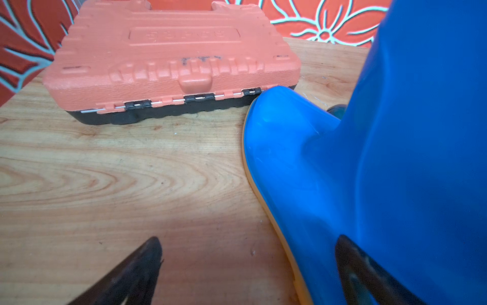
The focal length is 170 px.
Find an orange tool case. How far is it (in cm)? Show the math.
Position in the image: (141, 64)
Endpoints: (53, 62), (300, 62)
Size in pixels = 300 − 53 = 247 px
Actual size ≈ 27.7 cm
Depth = focal length × actual size / size in pixels = 170 × 27.7 / 247 = 19.1 cm
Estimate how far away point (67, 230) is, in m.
0.151
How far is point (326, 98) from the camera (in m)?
0.299
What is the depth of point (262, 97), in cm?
21.6
